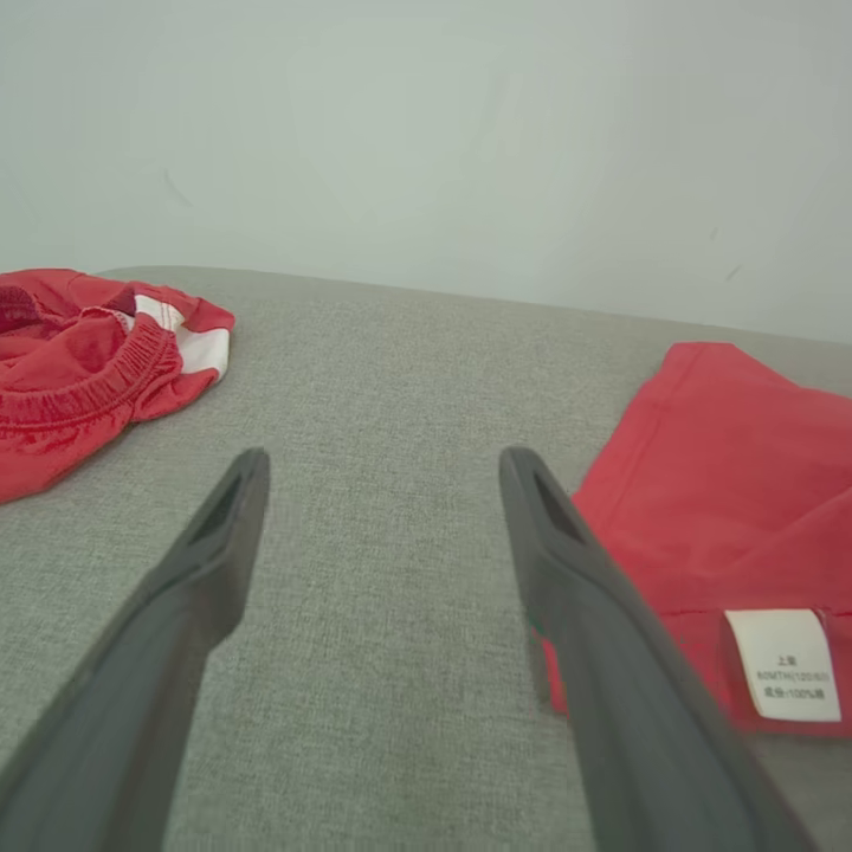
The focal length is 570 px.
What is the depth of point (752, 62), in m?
0.474
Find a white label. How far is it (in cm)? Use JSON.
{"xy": [780, 634], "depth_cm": 16.9}
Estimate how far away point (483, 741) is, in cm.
16.8
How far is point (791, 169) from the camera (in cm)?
51.4
